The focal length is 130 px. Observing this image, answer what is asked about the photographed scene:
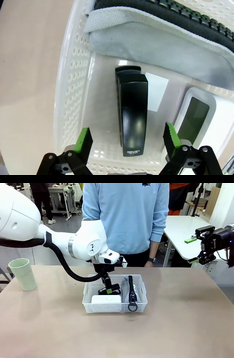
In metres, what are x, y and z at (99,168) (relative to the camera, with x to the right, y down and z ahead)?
(-0.029, 0.131, 0.190)

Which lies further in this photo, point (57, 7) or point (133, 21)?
point (57, 7)

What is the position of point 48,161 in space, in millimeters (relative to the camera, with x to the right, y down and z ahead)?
(-52, 55, 80)

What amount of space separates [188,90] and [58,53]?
0.624 ft

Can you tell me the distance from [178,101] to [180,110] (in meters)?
0.013

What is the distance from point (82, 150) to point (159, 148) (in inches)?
6.10

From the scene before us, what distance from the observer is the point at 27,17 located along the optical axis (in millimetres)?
149

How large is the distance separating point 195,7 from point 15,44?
0.876 feet

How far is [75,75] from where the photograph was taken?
126 mm

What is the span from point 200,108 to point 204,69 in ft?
0.161

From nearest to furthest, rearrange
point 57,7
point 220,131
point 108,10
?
point 108,10 → point 220,131 → point 57,7

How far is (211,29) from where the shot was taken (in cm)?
6.8

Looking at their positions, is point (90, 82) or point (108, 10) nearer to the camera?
point (108, 10)

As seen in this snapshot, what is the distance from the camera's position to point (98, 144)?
0.658ft

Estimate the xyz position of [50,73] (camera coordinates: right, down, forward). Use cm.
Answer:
(-9.5, -2.4, 17.1)

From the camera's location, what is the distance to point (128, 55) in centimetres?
14.0

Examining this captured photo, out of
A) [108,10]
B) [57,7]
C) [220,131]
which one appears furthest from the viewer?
[57,7]

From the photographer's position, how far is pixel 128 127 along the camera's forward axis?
14.5 cm

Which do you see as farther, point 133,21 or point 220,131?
point 220,131

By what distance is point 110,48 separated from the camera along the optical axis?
0.411 ft

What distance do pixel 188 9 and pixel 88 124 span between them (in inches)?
7.33

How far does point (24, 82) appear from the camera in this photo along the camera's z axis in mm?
173

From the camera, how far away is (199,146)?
12.4 centimetres
